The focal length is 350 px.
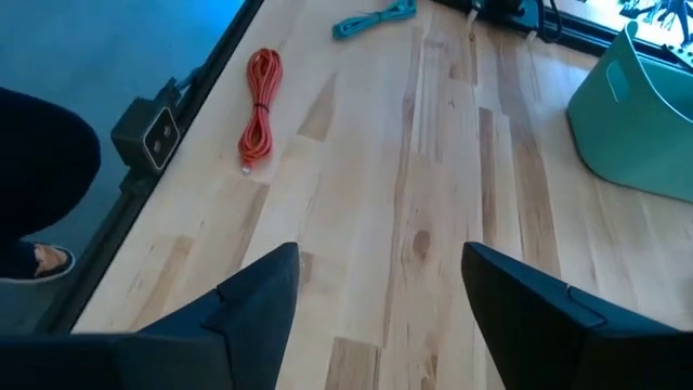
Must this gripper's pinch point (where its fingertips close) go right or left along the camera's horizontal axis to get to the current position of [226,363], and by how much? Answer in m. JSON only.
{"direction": "left", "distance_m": 0.032}

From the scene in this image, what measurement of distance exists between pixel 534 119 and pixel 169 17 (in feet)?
5.36

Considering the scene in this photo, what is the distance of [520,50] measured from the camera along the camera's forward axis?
1.839 ft

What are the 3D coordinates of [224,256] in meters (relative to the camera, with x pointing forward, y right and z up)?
(0.294, -0.109, -0.052)

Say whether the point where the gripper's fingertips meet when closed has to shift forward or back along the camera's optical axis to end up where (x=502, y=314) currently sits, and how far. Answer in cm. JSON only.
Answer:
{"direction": "back", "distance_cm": 2.7}

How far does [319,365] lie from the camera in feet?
0.88

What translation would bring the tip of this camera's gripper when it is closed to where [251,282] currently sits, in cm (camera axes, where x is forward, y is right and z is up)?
(-3.3, -3.3, -0.1)

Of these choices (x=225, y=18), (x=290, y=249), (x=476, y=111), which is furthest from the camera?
(x=225, y=18)

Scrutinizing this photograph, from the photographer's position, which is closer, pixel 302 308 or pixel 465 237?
pixel 302 308

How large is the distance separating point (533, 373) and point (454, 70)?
48.4cm

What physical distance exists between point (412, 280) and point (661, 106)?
0.31 meters

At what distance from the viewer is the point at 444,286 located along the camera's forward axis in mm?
326

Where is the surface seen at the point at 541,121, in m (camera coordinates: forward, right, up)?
(0.480, 0.259, 0.101)

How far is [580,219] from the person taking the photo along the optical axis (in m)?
0.41

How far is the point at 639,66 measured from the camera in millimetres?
375

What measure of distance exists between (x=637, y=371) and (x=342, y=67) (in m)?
0.44

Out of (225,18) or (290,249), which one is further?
(225,18)

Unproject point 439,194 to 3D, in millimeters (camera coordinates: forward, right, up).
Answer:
(379, 92, 0)

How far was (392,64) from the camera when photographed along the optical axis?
1.542 feet

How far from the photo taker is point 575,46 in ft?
1.96

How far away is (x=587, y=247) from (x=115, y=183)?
1247 mm

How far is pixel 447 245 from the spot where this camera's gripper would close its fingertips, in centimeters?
25.6

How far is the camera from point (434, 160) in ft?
1.32

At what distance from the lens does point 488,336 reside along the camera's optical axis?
0.09 meters

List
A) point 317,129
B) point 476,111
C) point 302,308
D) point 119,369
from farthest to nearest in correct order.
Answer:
point 476,111 → point 317,129 → point 302,308 → point 119,369

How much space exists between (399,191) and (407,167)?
3.5cm

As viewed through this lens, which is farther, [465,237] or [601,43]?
[601,43]
